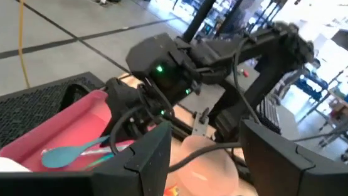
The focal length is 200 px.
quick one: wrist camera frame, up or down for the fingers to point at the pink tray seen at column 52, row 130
down

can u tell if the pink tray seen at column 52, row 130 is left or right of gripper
left

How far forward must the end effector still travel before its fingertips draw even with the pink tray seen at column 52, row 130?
0.239 metres

